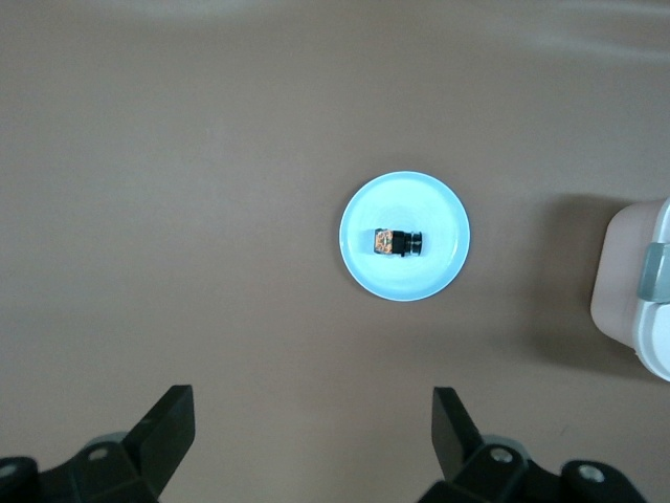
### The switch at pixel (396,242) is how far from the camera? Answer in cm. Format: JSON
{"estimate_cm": 56.7}

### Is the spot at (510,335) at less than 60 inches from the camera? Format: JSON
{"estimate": true}

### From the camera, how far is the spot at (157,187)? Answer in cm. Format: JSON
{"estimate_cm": 60.6}

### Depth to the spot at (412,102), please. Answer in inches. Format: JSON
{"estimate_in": 23.2}

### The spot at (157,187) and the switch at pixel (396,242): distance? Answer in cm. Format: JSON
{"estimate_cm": 36.4}

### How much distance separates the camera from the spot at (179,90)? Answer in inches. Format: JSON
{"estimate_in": 23.5}

